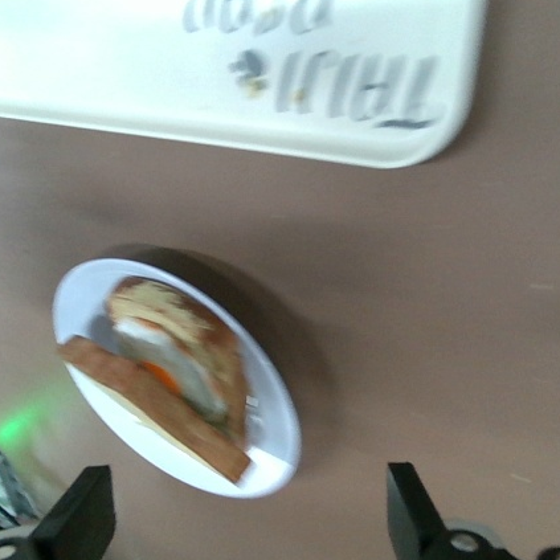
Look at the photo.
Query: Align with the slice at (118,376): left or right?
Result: Left
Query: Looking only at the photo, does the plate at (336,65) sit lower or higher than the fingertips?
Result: Higher
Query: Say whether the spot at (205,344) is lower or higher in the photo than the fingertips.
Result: Higher
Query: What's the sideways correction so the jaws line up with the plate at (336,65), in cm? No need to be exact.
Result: Right: 4 centimeters
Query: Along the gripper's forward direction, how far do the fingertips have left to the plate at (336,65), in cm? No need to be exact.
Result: About 9 centimeters
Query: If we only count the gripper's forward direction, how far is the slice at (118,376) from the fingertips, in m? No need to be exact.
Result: About 0.16 meters
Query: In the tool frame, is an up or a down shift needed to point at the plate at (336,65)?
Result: Up
